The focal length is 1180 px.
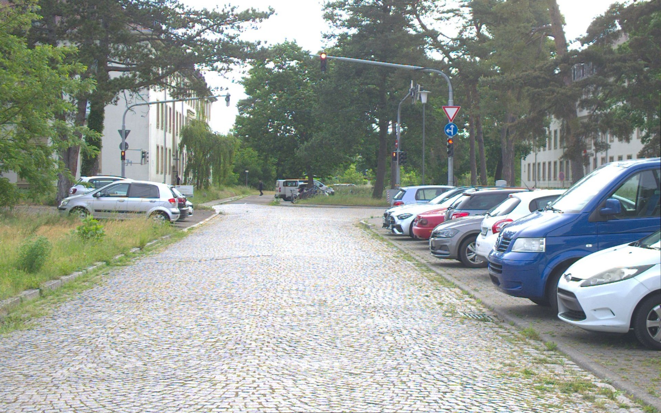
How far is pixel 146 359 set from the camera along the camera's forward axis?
10.3 metres

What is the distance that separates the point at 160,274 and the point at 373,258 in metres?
6.07

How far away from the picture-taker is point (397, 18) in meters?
77.1

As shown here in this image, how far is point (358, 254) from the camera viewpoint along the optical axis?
2532cm

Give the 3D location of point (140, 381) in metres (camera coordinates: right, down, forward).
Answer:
(-1.45, 1.37, 9.12)

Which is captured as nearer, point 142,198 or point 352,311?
point 352,311

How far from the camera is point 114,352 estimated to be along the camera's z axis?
35.0 ft

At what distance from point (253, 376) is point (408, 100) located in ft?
229

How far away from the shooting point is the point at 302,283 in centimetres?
1770

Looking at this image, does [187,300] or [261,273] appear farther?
[261,273]

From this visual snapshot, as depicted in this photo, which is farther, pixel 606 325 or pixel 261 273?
pixel 261 273

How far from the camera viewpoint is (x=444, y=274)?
69.1 ft

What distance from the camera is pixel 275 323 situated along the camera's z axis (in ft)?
42.1

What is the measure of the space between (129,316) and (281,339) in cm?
285

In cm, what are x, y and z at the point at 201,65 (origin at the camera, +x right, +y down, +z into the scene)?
(-599, -644, 5583)

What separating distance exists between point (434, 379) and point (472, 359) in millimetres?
1360

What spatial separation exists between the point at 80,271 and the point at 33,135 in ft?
59.1

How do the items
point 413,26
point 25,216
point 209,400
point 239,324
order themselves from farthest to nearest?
point 413,26 > point 25,216 > point 239,324 > point 209,400

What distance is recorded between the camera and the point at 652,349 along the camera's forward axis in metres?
11.9

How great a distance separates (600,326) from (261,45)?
45361 millimetres

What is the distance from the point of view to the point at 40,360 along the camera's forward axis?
10.4m

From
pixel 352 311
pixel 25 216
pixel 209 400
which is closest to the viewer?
pixel 209 400

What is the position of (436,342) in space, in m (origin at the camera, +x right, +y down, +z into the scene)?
(1.08, 1.40, 11.82)
